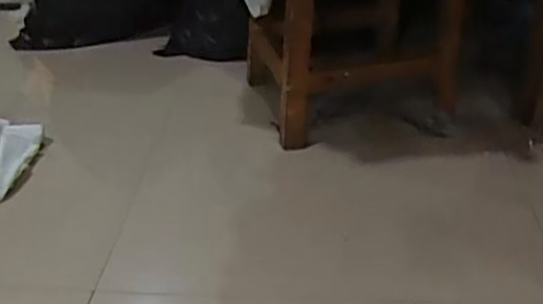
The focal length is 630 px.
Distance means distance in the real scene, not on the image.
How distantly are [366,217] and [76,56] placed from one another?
100.7 cm

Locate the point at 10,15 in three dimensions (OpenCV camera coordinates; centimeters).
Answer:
(-75.1, -39.1, 183.3)

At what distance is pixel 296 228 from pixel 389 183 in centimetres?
21.3

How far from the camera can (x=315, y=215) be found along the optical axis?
91.6cm

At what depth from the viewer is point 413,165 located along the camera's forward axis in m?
1.068

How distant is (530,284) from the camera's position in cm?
83.5

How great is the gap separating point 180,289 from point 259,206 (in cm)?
20.5

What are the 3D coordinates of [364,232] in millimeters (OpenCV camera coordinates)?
(134, 118, 908)

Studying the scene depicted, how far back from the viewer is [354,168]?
3.412 feet

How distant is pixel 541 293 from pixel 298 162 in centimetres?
41.0

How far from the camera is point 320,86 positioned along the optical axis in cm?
106.8

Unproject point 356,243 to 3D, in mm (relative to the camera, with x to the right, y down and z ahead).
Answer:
(118, 130, 874)

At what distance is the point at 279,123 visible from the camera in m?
1.136

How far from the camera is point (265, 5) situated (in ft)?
4.365

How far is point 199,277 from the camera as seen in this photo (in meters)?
0.798

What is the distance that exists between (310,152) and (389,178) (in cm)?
14.1

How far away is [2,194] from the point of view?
98.3 cm
